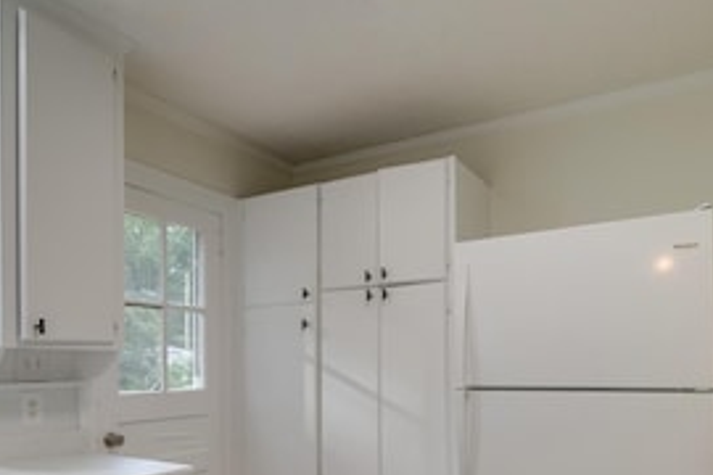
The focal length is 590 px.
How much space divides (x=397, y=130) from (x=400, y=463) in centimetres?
168

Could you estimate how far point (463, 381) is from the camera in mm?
2172

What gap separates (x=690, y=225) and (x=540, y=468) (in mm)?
919

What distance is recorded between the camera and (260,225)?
3.10 metres

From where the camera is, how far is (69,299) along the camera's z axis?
1941 mm

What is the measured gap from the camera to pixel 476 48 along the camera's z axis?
8.22 feet

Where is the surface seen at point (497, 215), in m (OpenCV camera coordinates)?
(0.69, -0.06, 3.07)

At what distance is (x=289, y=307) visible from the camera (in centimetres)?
295

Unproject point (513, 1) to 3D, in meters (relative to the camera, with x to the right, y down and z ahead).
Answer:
(0.51, -0.74, 2.22)

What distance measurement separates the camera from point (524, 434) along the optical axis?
204 centimetres

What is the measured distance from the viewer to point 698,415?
5.90ft

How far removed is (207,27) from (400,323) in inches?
54.5

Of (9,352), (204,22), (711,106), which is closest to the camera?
(9,352)

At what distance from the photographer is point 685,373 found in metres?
1.84

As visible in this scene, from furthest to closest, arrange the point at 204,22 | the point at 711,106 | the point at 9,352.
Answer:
the point at 711,106
the point at 204,22
the point at 9,352

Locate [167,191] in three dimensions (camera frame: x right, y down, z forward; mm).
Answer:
(-884, -173, 2812)

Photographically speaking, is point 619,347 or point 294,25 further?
point 294,25

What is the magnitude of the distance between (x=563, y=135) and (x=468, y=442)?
1601 mm

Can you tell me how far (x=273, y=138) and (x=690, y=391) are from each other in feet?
7.59

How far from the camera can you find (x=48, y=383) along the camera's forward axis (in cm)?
210

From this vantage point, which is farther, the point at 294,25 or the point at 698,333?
the point at 294,25

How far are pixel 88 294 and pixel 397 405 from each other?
1367mm

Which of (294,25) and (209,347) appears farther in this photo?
(209,347)
